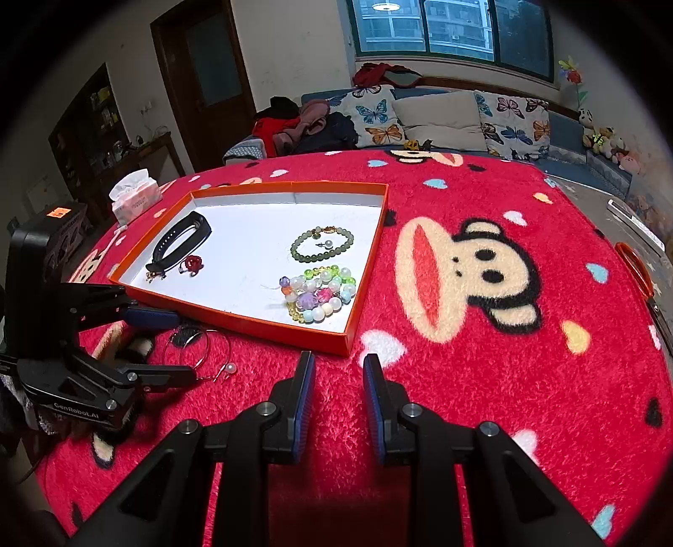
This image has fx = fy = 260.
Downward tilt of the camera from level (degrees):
43°
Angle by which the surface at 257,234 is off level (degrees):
4°
